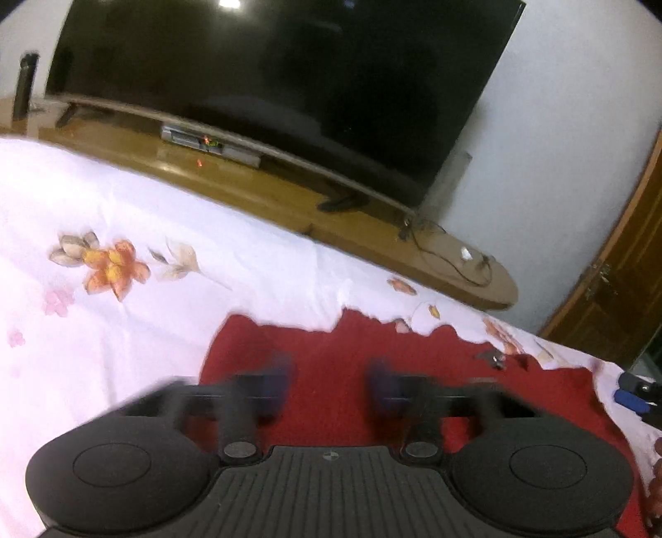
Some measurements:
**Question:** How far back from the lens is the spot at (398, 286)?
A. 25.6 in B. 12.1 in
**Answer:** B. 12.1 in

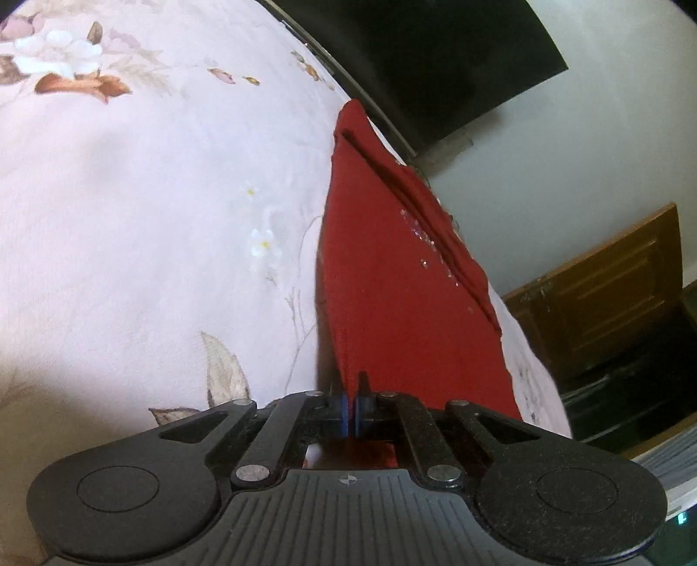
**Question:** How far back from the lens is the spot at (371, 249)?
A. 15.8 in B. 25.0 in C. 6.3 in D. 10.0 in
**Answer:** D. 10.0 in

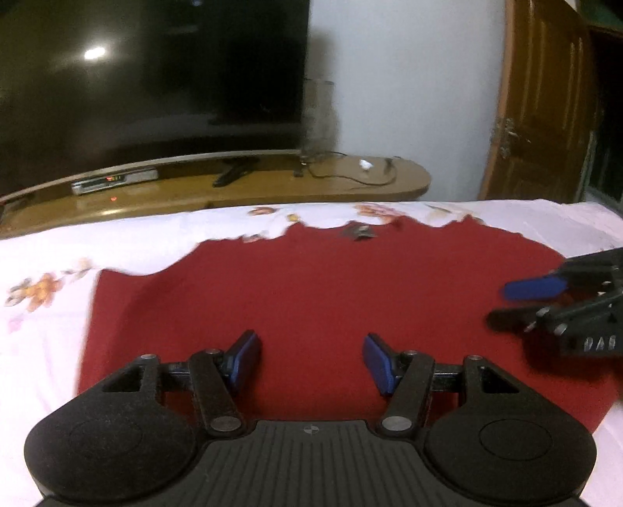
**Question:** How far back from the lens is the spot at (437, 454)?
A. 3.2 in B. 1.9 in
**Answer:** B. 1.9 in

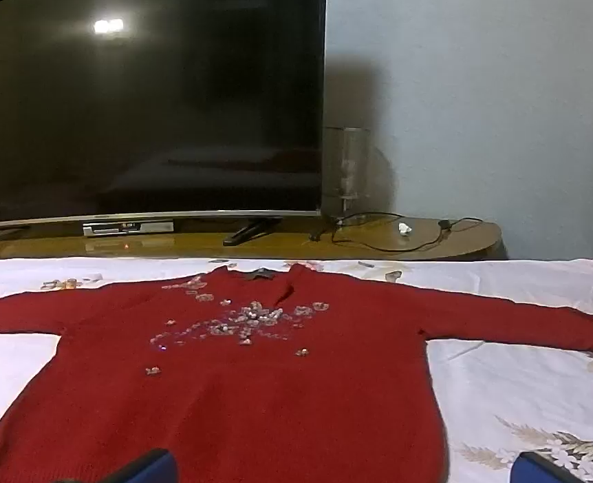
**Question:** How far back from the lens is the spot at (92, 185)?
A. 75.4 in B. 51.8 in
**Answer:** B. 51.8 in

